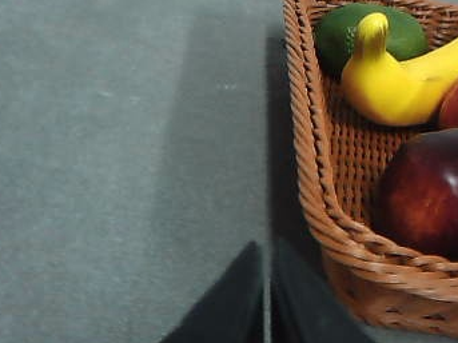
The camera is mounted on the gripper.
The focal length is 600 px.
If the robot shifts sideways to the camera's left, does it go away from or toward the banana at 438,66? Away from
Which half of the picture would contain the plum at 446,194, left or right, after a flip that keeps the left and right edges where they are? Right
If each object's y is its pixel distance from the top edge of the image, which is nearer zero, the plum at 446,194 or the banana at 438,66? The banana
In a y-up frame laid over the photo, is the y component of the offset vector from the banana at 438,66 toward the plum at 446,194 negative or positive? Negative
